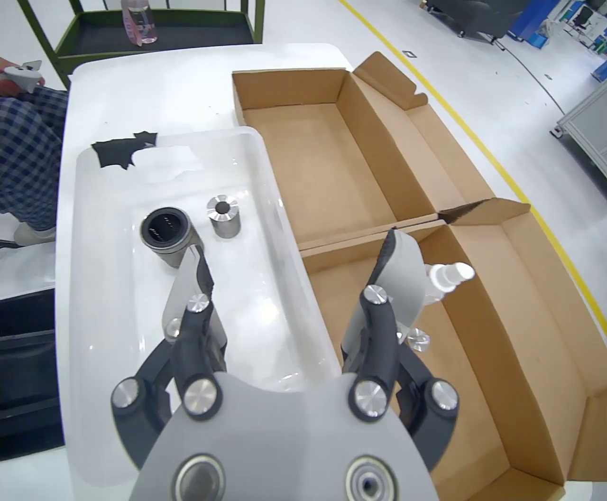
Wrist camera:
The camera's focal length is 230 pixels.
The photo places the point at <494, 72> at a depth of 2064 millimeters.
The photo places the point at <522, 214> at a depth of 378 millimeters.
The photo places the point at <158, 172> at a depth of 281 millimeters.
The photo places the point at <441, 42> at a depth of 2151 millimeters.
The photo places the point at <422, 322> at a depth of 299 millimeters.
